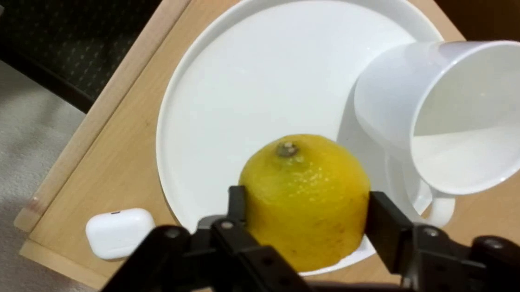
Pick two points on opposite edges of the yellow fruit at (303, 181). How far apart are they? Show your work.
True size ≈ 6.4 cm
Edge pixels: (296, 135), (318, 268)
Apparent size = √((318 - 296)² + (268 - 135)²) = 135 px
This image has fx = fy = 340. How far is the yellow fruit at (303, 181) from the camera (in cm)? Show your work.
Distance from the camera = focal length × true size / apparent size = 340 × 6.4 / 135 = 16.1 cm
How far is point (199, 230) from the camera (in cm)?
12.6
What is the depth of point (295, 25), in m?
0.278
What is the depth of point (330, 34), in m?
0.284
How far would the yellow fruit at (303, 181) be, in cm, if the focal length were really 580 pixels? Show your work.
Distance from the camera = focal length × true size / apparent size = 580 × 6.4 / 135 = 27.5 cm
